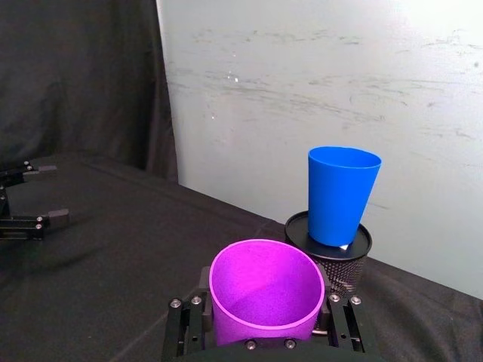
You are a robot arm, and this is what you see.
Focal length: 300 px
> Grasp planning: width of the blue cup in centimeters?
about 5.1 cm
> Tell me how long the blue cup is, end to end. (in centimeters)
about 9.4 cm
